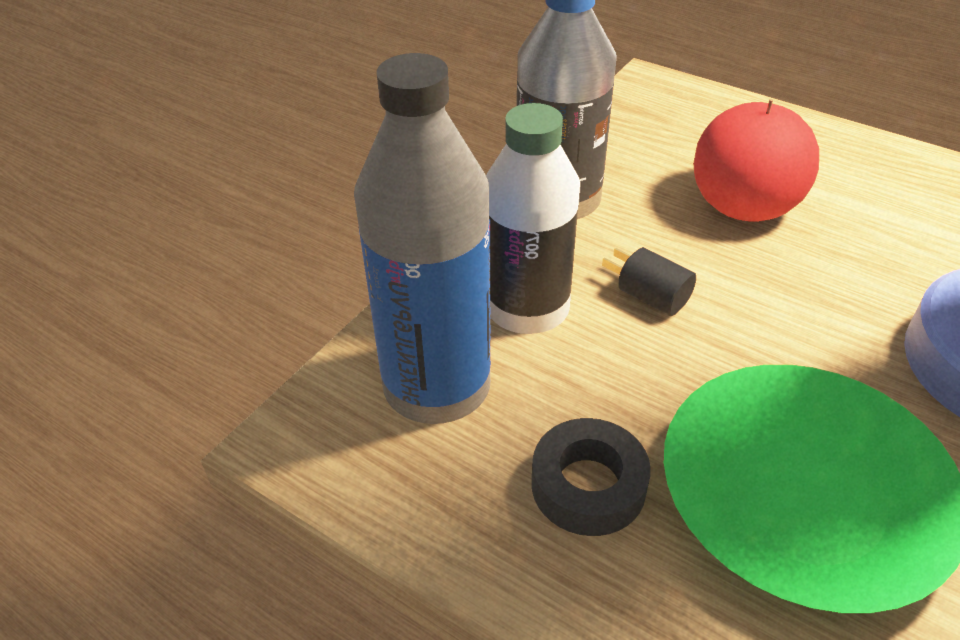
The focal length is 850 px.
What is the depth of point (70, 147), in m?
2.35
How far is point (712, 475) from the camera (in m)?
0.44
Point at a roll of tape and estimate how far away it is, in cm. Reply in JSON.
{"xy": [584, 504], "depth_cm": 41.6}
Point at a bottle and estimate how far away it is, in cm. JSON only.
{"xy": [532, 223], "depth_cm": 46.3}
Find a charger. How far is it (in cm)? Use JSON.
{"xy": [653, 279], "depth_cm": 52.1}
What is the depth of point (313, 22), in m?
2.85
